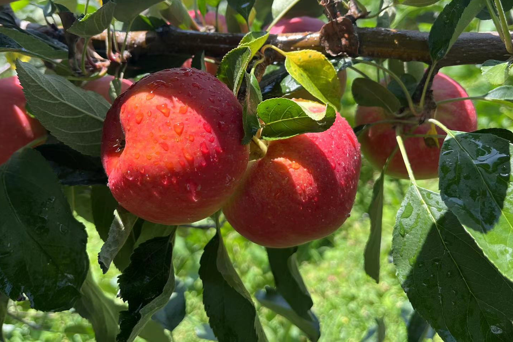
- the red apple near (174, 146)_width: 74 mm
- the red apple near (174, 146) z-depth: 344 mm
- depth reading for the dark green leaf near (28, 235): 389 mm
